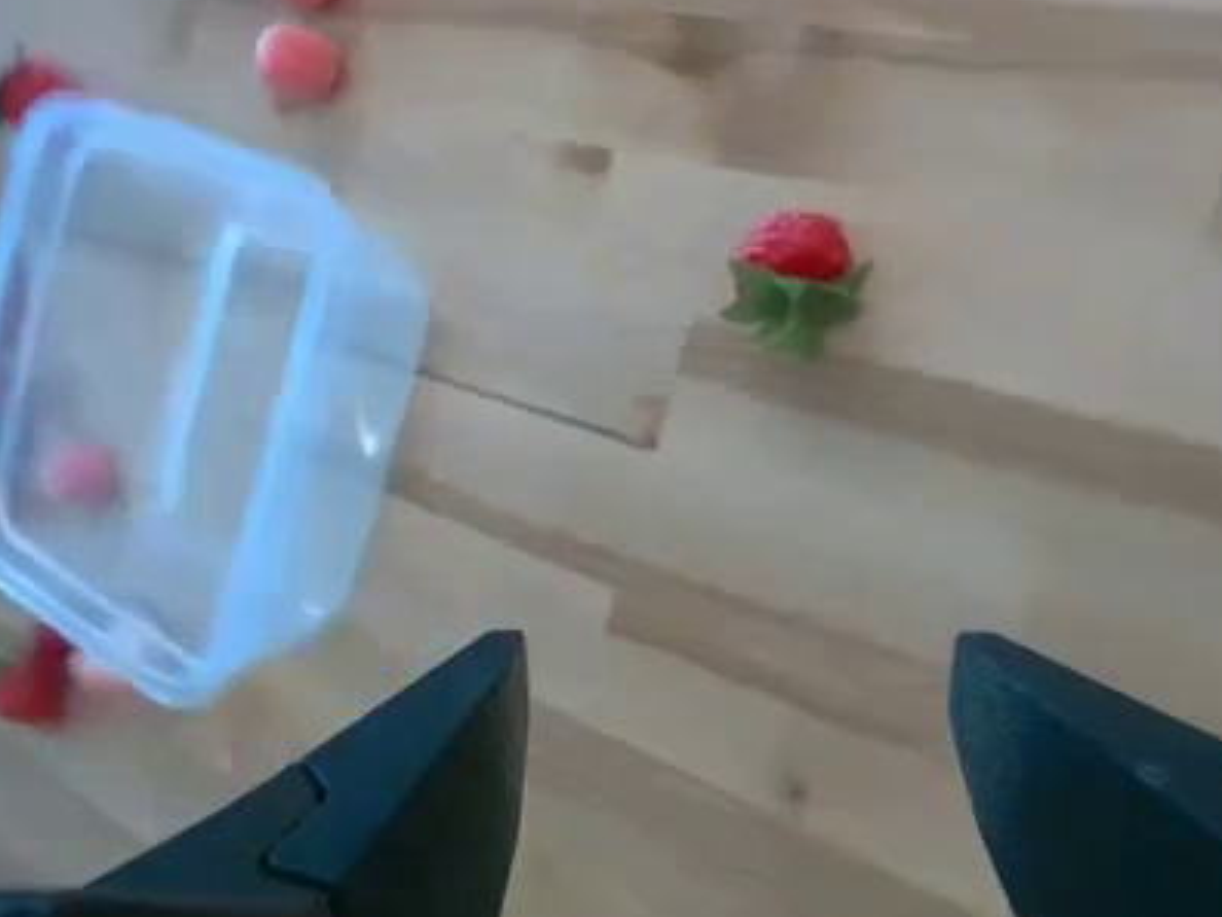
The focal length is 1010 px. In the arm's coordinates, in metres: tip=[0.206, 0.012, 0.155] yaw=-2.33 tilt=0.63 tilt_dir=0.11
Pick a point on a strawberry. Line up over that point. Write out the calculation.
Strawberry: at (794, 273)
Where the gripper would land: (1034, 600)
Offset right in the picture ≈ -0.058 m
Offset up in the picture ≈ 0.087 m
Picture right, in the arm's axes = (cos(yaw), sin(yaw)) = (cos(-2.33), sin(-2.33)) = (-0.688, -0.725)
Picture up, in the arm's axes = (-sin(yaw), cos(yaw)) = (0.725, -0.688)
Move = offset right * picture right + offset up * picture up = -0.058 * (-0.688, -0.725) + 0.087 * (0.725, -0.688) = (0.103, -0.018) m
New position = tip + move = (0.206, 0.012) + (0.103, -0.018) = (0.309, -0.006) m
Distance to move = sqrt(0.103^2 + (-0.018)^2) = 0.105 m
Lined up to begin with (within 0.02 m)? 0.105 >= 0.02, so no
